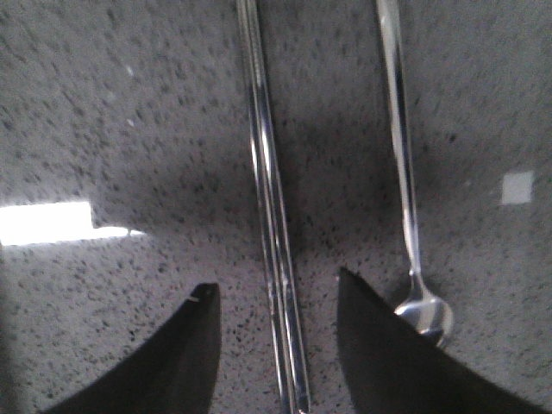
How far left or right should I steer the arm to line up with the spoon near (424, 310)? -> 6.5 cm right
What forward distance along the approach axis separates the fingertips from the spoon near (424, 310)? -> ~6.6 cm
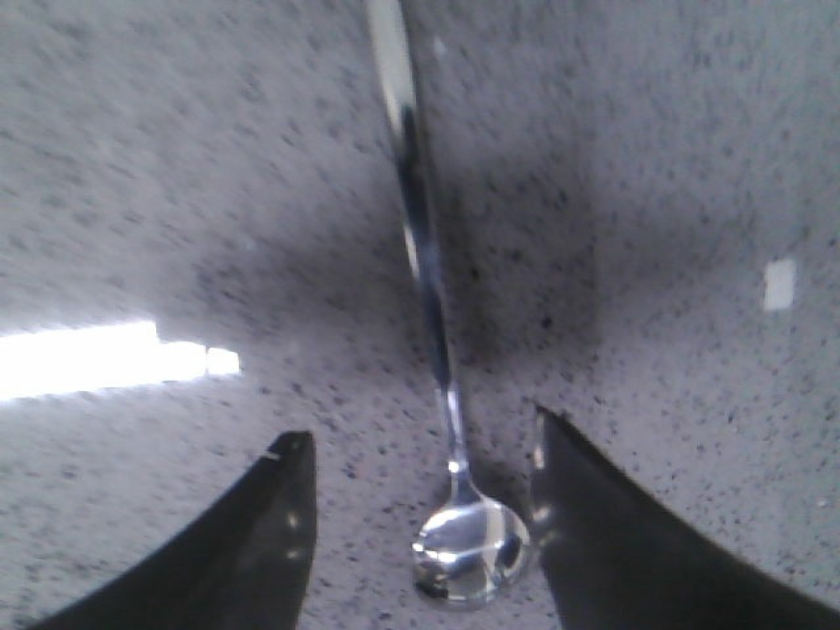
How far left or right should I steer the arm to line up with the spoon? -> 1.3 cm right
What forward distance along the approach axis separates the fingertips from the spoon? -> ~6.0 cm
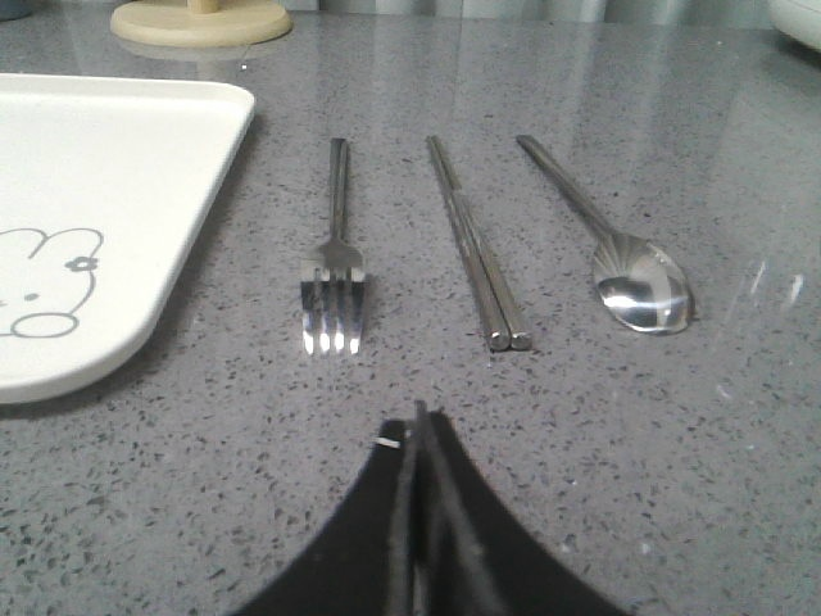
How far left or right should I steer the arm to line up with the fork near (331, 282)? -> 3.0 cm left
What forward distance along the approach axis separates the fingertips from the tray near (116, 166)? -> ~21.7 cm
